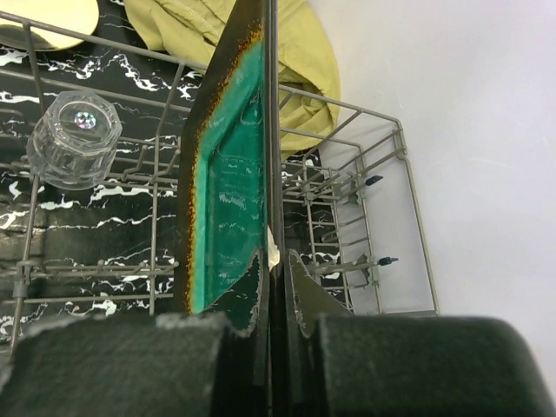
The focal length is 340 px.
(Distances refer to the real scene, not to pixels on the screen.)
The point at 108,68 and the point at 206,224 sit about 30.4 centimeters from each other.
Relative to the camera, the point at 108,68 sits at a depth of 43.2 centimeters.
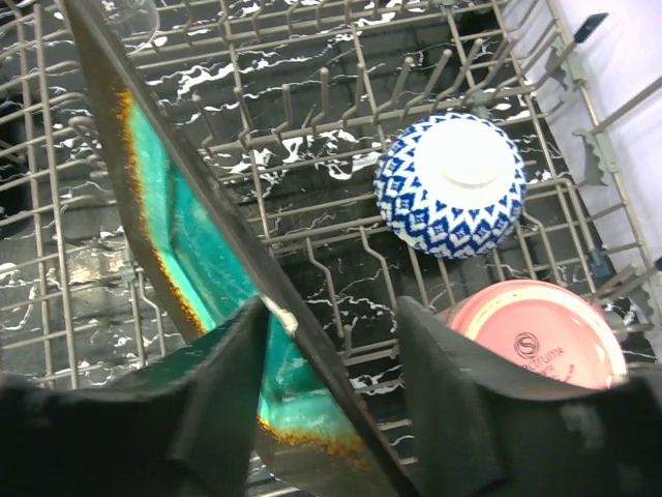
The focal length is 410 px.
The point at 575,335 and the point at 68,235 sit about 38.7 centimeters from each other.
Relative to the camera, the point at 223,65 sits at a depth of 39.2 centimeters.
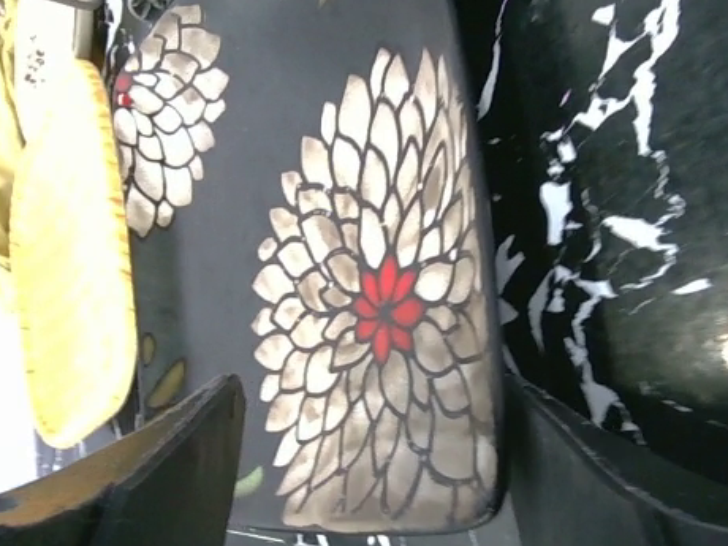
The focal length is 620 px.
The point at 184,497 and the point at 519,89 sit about 11.8 centimeters from each other.
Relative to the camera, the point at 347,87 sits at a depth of 19.2 centimeters.
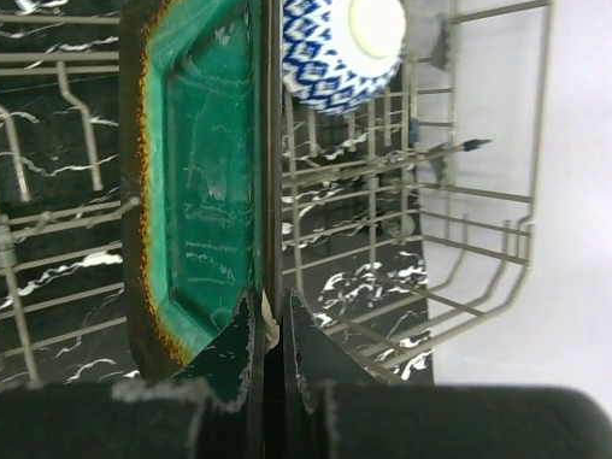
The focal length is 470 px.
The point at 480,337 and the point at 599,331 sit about 13.4 centimeters from each other.
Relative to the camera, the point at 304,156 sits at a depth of 43.3 centimeters.
